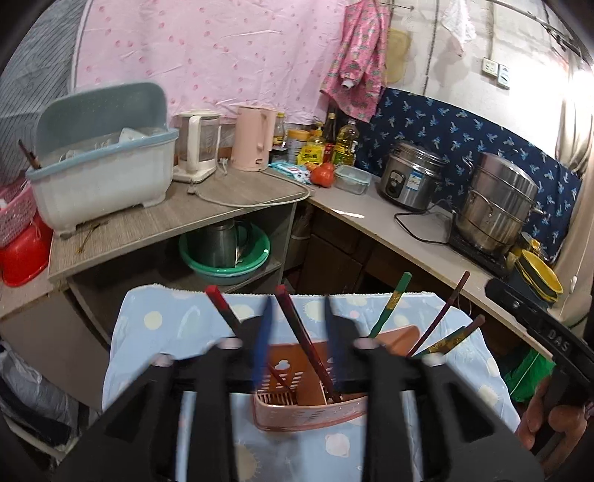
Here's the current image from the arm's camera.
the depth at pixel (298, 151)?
Estimated at 0.946 metres.
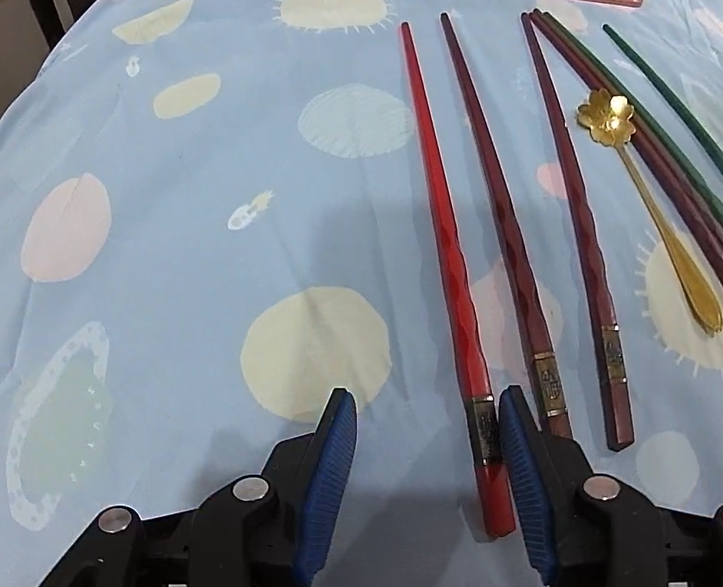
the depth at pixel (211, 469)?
Estimated at 0.124 metres.
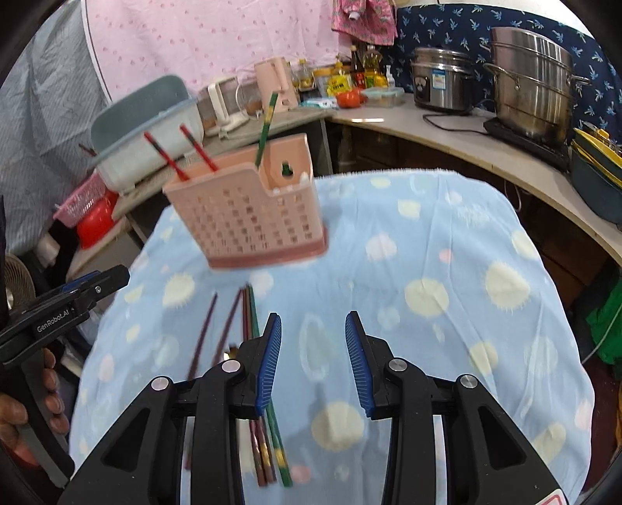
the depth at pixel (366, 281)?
Estimated at 0.274 metres.
